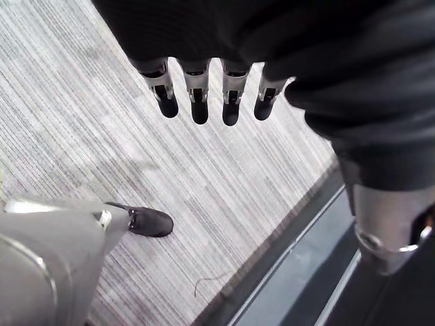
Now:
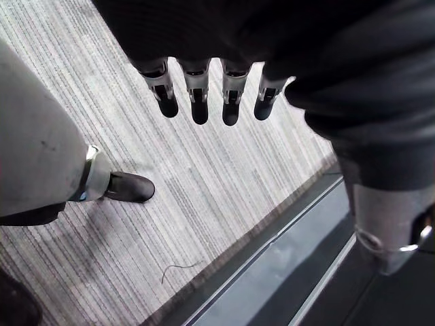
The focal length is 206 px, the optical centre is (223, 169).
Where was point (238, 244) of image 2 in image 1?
[259, 251]
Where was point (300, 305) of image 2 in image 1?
[325, 303]
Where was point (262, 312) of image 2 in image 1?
[290, 314]
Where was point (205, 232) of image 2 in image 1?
[228, 244]
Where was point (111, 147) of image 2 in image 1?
[133, 178]
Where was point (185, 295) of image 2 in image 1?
[217, 305]
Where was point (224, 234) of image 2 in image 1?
[245, 243]
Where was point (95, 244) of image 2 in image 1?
[132, 270]
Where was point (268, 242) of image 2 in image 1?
[288, 250]
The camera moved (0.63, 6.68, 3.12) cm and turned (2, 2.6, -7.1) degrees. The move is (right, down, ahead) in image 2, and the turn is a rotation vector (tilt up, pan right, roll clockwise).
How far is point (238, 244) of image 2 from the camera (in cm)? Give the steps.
Match in image 1: (259, 251)
Lens distortion: small
With the camera's turn undone = (259, 251) rotated by (-2, -2.6, 7.1) degrees = (239, 262)
Shift in y = 262 - 244 = 18 px
Pixels from centre = 262 - 169 = 93 px
Depth = (focal length · move down - pixels from centre · move ahead) / shift = (206 · 6.68 - 93 · 3.12) / 18 = (1376.08 - 290.16) / 18 = 1085.92 / 18 = 60.3 cm
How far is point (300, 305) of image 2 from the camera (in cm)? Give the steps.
Match in image 1: (325, 303)
Lens distortion: small
With the camera's turn undone = (325, 303) rotated by (-2, -2.6, 7.1) degrees = (298, 322)
Shift in y = 322 - 305 = 17 px
Pixels from centre = 322 - 169 = 153 px
Depth = (focal length · move down - pixels from centre · move ahead) / shift = (206 · 6.68 - 153 · 3.12) / 17 = (1376.08 - 477.36) / 17 = 898.72 / 17 = 52.9 cm
